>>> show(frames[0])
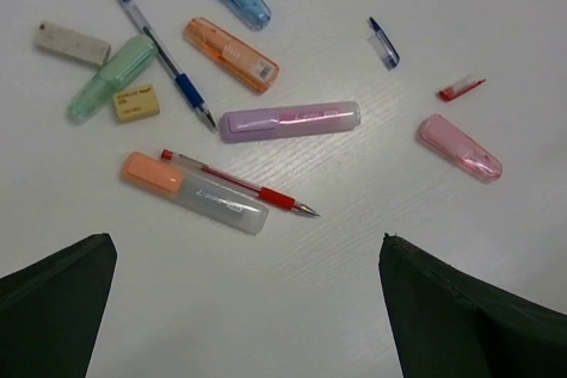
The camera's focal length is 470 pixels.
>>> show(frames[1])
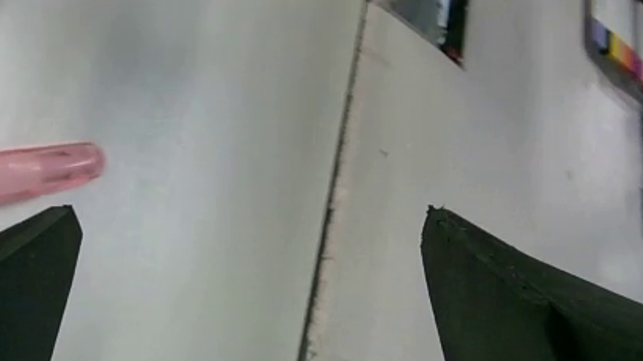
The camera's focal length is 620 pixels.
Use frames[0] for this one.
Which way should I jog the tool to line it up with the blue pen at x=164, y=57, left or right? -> The answer is left.
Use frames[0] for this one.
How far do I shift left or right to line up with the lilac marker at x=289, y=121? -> It comes to 3.0 cm to the right.
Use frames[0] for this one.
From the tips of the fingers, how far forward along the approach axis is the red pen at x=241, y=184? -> Approx. 16.4 cm.
